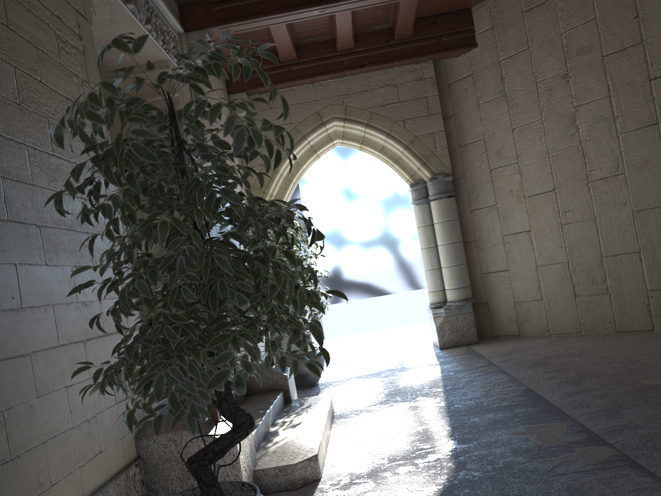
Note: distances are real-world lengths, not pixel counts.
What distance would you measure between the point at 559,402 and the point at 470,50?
12.9 feet

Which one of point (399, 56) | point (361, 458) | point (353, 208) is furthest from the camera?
point (353, 208)

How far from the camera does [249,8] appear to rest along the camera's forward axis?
171 inches

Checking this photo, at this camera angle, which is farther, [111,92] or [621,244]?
[621,244]

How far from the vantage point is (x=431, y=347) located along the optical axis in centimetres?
609

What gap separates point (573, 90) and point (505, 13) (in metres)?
1.05

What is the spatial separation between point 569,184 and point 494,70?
137 centimetres

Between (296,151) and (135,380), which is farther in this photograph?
(296,151)

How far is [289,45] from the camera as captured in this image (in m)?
5.43

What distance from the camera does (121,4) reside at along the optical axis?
307cm

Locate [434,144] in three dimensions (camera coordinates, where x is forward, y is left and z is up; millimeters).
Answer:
(5871, -1064, 1331)

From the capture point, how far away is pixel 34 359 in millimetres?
1757

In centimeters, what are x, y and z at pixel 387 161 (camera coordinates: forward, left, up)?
(609, -61, 121)

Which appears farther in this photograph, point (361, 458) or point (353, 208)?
point (353, 208)

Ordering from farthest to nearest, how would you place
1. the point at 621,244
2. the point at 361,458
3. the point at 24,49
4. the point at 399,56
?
the point at 399,56 → the point at 621,244 → the point at 361,458 → the point at 24,49

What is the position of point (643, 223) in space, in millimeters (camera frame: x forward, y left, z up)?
(4791, -2620, 426)

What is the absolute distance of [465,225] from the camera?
6.06 metres

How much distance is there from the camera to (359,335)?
8.64 metres

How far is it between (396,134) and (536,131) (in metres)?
1.36

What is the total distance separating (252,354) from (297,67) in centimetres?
498

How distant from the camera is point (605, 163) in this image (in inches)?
195

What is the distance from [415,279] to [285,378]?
4151 mm

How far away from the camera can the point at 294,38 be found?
5.68 metres
